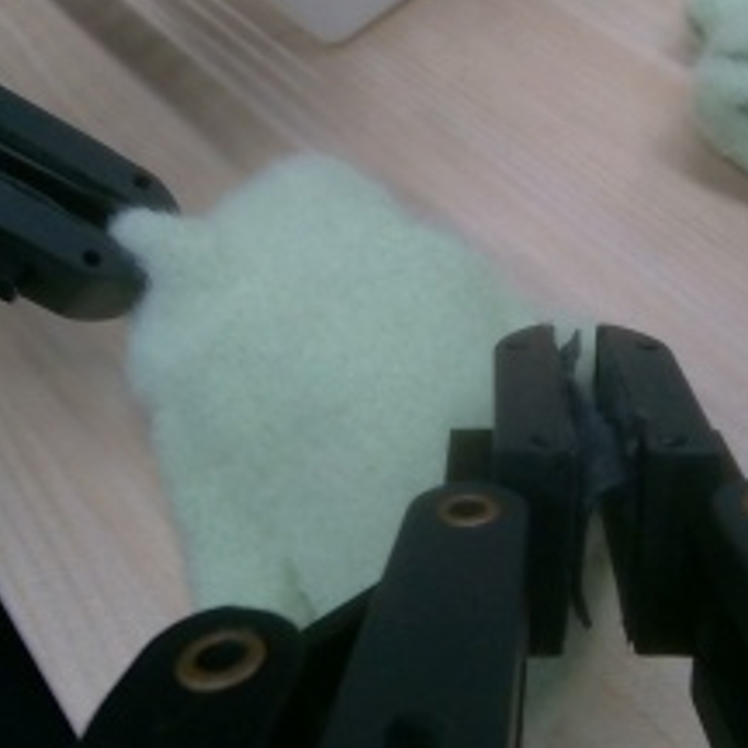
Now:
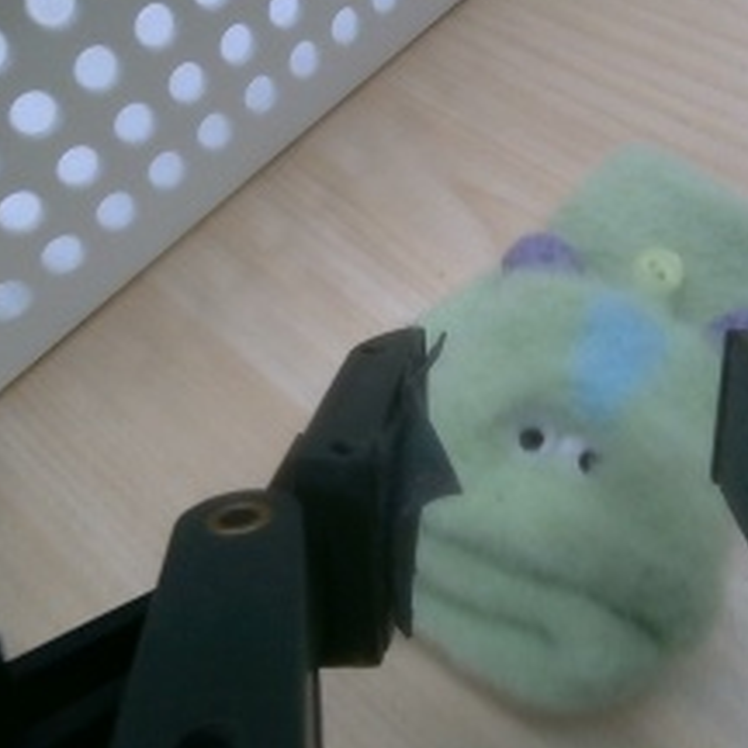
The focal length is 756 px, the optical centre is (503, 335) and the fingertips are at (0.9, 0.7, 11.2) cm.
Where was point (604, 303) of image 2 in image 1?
out of view
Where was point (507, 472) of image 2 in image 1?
out of view
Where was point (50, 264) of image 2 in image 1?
out of view
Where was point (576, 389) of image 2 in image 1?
out of view
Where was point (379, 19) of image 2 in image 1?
out of view
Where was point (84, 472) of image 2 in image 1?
[441, 86]
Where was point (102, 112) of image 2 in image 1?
out of view
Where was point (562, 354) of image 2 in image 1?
out of view
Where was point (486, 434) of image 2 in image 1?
out of view
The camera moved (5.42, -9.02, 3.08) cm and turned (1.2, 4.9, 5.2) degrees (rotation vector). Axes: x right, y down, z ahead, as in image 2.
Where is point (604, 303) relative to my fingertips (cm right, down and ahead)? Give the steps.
In image 1: out of view, so can't triangulate
Estimated depth ≈ 14.7 cm
Right of the camera = (x − centre x) × depth ÷ focal length = (604 − 503) × 14.7 ÷ 756 = 2.0 cm
Down from the camera = (y − centre y) × depth ÷ focal length = (303 − 335) × 14.7 ÷ 756 = -0.6 cm
Offset = (right, down, depth) − fingertips = (2.0, -0.6, 14.7) − (0.9, 0.7, 11.2) = (1.1, -1.3, 3.5) cm
Between the fingers? no
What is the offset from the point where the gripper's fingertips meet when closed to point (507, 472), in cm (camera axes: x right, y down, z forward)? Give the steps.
In image 1: out of view, so can't triangulate
Estimated depth ≈ 13.5 cm
Right of the camera = (x − centre x) × depth ÷ focal length = (507 − 503) × 13.5 ÷ 756 = 0.1 cm
Down from the camera = (y − centre y) × depth ÷ focal length = (472 − 335) × 13.5 ÷ 756 = 2.4 cm
Offset = (right, down, depth) − fingertips = (0.1, 2.4, 13.5) − (0.9, 0.7, 11.2) = (-0.8, 1.7, 2.3) cm
Between the fingers? no
